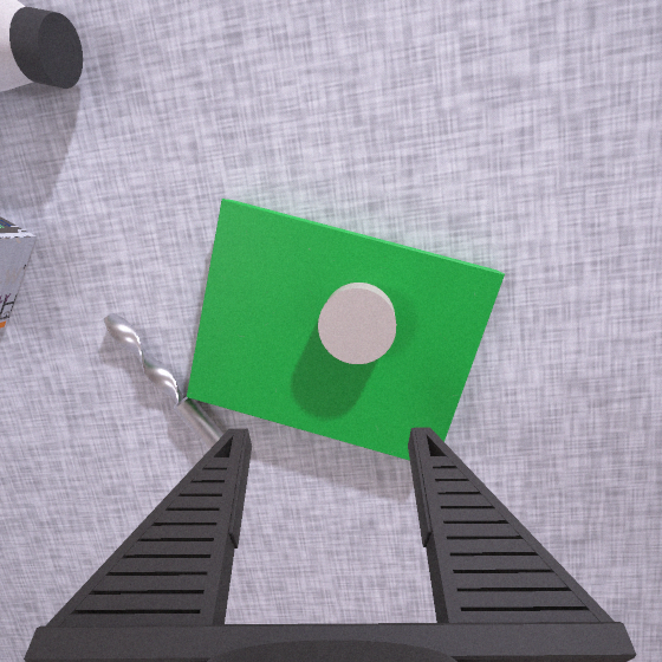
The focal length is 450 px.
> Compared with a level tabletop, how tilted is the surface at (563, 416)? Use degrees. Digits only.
0
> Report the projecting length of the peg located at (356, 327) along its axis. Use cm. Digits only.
1.9
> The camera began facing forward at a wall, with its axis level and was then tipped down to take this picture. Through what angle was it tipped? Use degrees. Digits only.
74
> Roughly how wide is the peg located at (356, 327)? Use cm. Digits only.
3.6
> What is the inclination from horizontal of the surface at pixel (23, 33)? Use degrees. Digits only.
4
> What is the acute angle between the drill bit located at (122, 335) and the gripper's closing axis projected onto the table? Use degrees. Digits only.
53
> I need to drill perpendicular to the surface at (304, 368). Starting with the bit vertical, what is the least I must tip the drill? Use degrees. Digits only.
0
